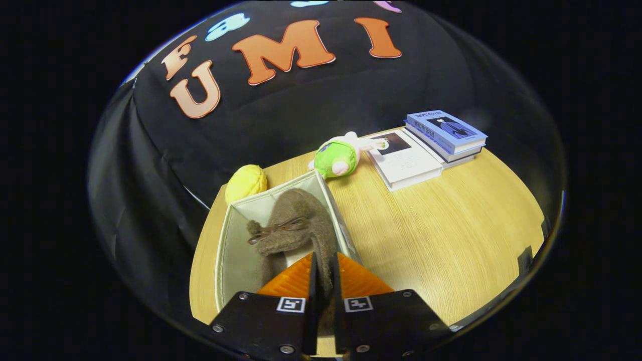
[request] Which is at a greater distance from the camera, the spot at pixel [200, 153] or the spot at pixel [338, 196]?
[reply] The spot at pixel [200, 153].
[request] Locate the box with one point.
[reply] [227, 240]
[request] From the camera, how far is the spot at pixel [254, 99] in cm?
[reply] Around 54.9 cm.
